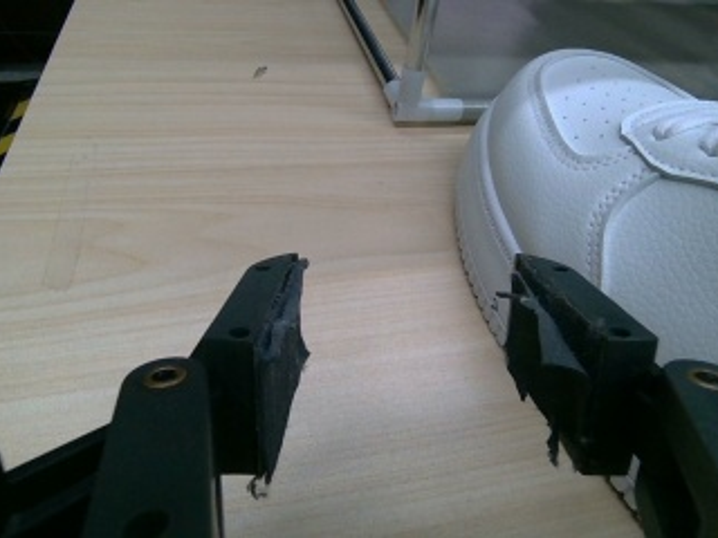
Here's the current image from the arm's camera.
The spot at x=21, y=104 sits 53.2 inches from the camera.
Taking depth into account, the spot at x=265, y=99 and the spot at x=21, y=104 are 57.2 inches apart.
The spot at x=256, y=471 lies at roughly 3.0 inches from the camera.
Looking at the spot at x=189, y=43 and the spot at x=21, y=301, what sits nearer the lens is the spot at x=21, y=301.
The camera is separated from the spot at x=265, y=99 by 10.2 inches.
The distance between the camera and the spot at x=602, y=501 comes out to 5.1 inches.
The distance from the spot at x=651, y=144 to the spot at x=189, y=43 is 10.5 inches.
